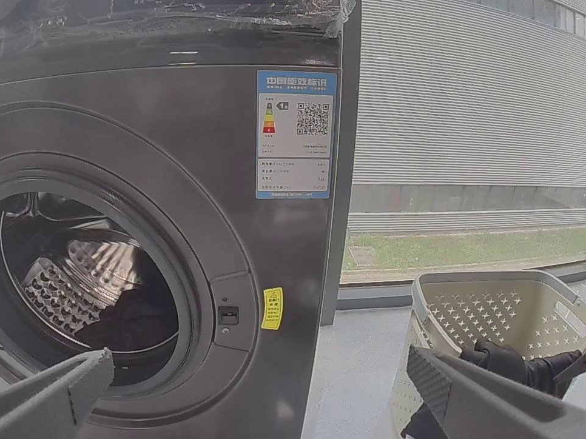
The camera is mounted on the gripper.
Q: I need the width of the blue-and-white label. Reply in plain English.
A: The width of the blue-and-white label is 2.6 inches.
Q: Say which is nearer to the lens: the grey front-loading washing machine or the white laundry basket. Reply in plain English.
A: Of the grey front-loading washing machine and the white laundry basket, the shallower in depth is the grey front-loading washing machine.
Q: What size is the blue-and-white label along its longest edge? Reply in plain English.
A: At its longest, the blue-and-white label measures roughly 4.3 inches.
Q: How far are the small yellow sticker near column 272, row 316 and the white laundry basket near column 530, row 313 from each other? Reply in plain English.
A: As the crow flies, the small yellow sticker near column 272, row 316 to the white laundry basket near column 530, row 313 is 28.1 inches.
